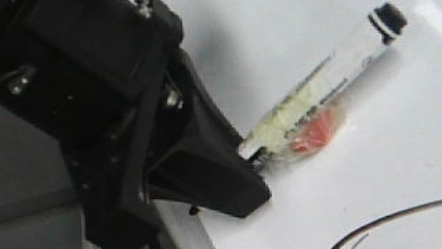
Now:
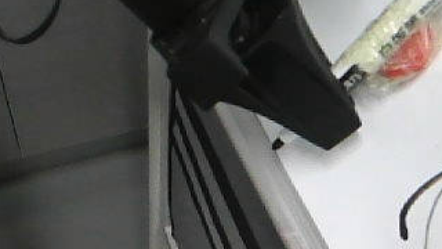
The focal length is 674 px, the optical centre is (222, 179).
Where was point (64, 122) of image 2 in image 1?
out of view
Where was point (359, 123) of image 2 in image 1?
[270, 195]
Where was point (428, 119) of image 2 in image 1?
[336, 184]
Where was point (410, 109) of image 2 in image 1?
[319, 175]
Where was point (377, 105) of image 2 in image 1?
[286, 175]
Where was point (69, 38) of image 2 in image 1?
hidden
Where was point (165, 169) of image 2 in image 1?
hidden
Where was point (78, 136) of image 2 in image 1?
[10, 195]
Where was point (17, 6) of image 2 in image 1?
out of view
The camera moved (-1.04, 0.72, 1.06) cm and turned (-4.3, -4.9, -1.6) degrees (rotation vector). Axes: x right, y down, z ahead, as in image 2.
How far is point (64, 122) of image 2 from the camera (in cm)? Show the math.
In image 1: out of view, so can't triangulate
Estimated depth ~ 126.6 cm
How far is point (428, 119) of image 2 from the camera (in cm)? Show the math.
In image 1: (336, 184)
Lens distortion: small
Without the rotation = (336, 184) rotated by (4.3, 4.9, 1.6) degrees = (397, 137)
Disparity in x = 397 - 428 = -31 px
Pixels from centre = 397 - 222 = 175 px
Depth = (focal length * move right - pixels from centre * move ahead) / disparity = (674 * (-1.04) - 175 * 1.06) / (-31) = (-700.96 - 185.5) / (-31) = -886.46 / (-31) = 28.6 cm
